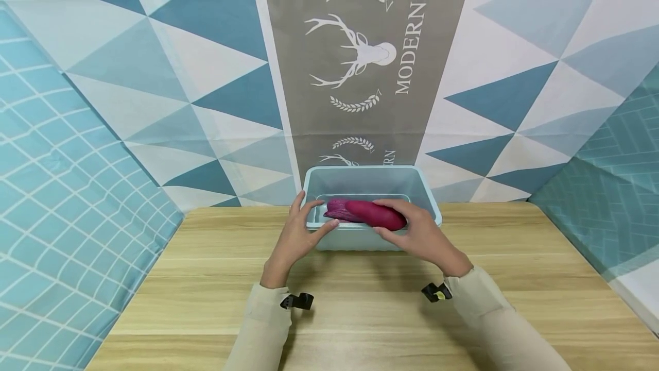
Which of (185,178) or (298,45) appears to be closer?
(298,45)

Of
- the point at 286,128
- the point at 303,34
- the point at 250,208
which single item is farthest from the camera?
the point at 250,208

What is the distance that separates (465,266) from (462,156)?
32.8cm

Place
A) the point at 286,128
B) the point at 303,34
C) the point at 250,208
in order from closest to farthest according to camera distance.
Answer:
the point at 303,34, the point at 286,128, the point at 250,208

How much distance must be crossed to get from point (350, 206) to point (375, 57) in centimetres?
29.8

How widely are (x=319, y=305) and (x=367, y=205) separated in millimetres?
247

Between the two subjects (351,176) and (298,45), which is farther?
(351,176)

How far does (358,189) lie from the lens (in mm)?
673

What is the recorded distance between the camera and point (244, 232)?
0.630 m

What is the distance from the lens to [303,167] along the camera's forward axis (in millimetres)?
625

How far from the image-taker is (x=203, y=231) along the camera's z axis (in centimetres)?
63.2

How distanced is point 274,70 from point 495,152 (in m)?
0.521

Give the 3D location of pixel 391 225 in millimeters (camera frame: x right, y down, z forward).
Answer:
(99, 79, 420)

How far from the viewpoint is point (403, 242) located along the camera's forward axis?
1.270 ft

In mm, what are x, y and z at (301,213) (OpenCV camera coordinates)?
(-65, 61, 469)

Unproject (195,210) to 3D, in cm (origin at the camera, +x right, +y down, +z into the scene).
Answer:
(-41.4, 8.3, 70.8)

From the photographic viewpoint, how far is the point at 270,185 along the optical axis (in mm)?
668

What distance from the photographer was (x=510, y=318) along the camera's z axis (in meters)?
0.324

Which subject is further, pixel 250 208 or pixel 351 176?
pixel 250 208

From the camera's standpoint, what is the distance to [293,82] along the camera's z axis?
455mm

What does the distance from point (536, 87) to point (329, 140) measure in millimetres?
413

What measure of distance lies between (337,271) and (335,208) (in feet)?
0.549

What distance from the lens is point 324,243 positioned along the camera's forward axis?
1.867 feet
